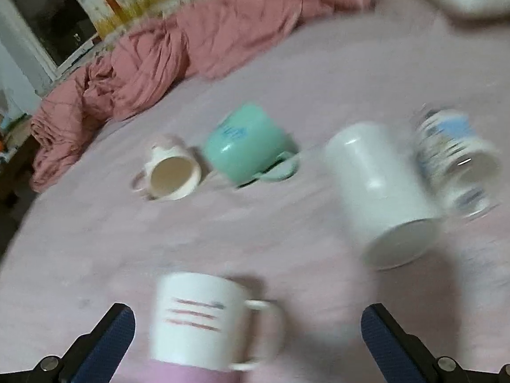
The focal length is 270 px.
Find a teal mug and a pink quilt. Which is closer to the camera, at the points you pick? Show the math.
Teal mug: at (247, 147), depth ~ 32.3 cm
Pink quilt: at (210, 37), depth ~ 76.7 cm
Depths: 32.3 < 76.7
Closer: teal mug
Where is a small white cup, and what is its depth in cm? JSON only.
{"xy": [393, 213], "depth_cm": 17.3}
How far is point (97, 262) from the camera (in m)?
0.408
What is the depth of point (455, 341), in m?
0.146
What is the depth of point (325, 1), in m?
0.700
